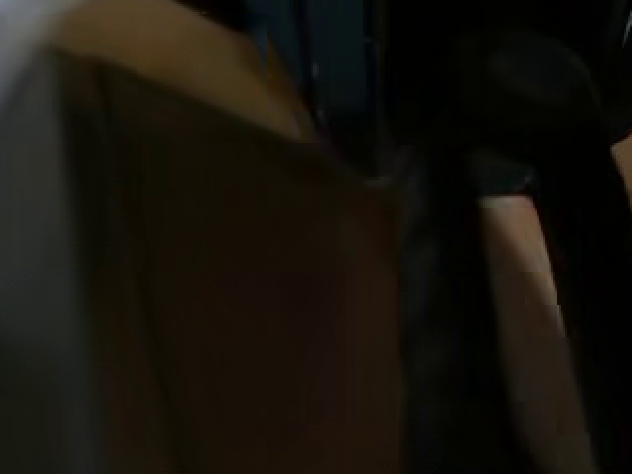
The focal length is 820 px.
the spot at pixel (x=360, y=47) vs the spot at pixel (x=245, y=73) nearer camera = spot at pixel (x=360, y=47)
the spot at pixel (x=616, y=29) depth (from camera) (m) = 0.079
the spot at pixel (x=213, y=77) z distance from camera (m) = 0.910
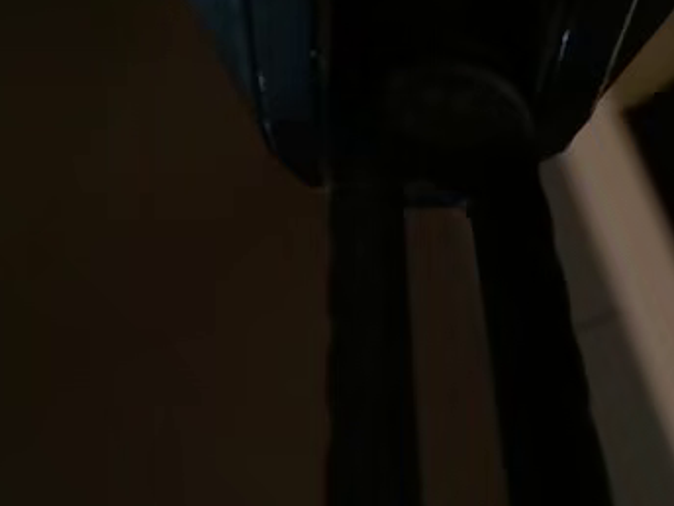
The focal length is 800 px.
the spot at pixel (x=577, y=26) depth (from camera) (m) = 0.079
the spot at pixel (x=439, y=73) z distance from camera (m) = 0.077
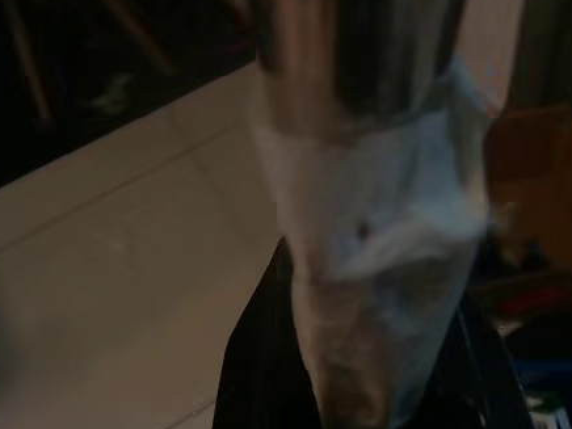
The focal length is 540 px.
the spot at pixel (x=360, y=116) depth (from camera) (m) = 0.081
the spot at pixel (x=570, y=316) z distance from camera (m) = 0.918
